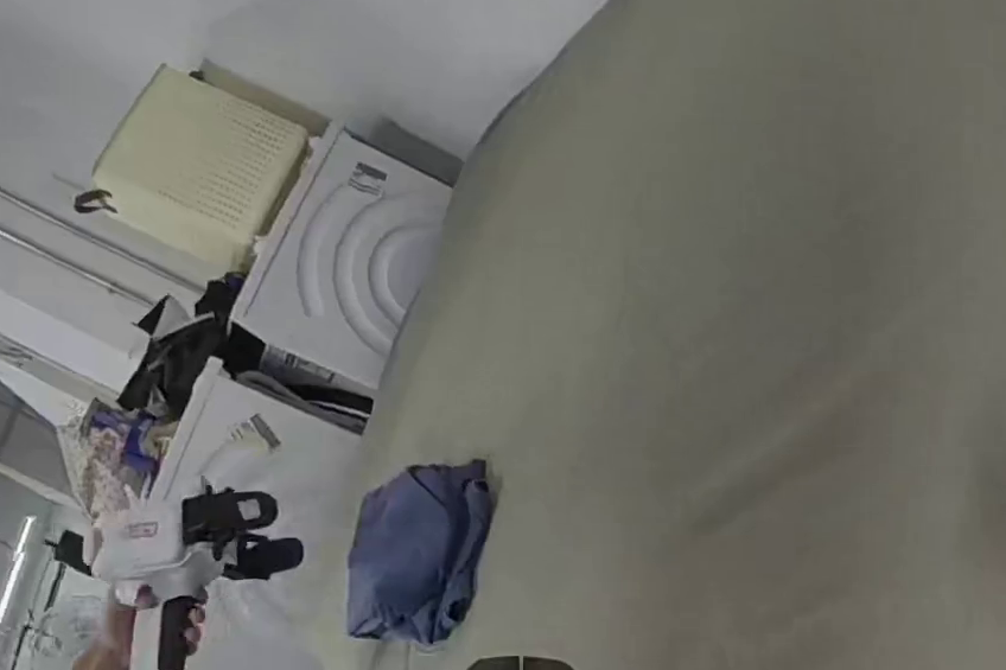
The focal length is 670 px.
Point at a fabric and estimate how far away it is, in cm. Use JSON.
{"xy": [413, 563], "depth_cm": 52.7}
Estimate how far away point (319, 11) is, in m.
1.316
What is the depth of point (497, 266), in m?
0.853
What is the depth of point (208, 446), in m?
1.180
